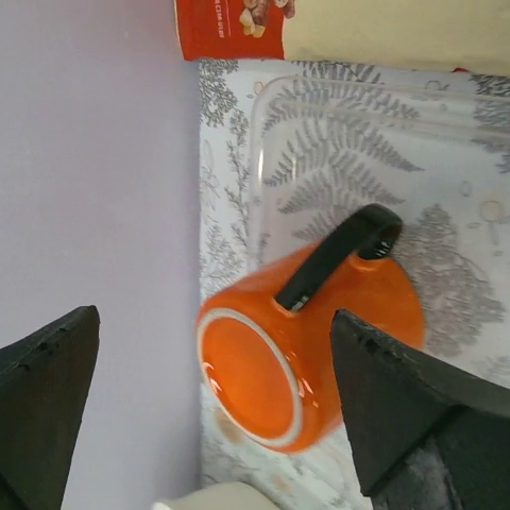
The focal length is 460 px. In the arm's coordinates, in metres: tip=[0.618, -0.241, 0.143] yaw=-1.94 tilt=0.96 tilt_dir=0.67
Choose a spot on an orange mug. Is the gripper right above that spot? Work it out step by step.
Orange mug: at (265, 319)
Spot straight below the gripper: (407, 233)
Gap right in the image ≈ -0.013 m
Gap up in the image ≈ -0.022 m
Image right, in the arm's axes = (cos(yaw), sin(yaw)) = (cos(-1.94), sin(-1.94)) = (-0.361, -0.933)
Image up, in the arm's axes = (-sin(yaw), cos(yaw)) = (0.933, -0.361)
Move = gap right × image right + gap up × image up = -0.013 × (-0.361, -0.933) + (-0.022) × (0.933, -0.361) = (-0.016, 0.020) m
New position = tip + move = (0.618, -0.241) + (-0.016, 0.020) = (0.602, -0.221) m
Length of the move = √((-0.016)² + 0.020²) = 0.026 m
Lined up (within 0.02 m)? 0.026 ≥ 0.02, so no
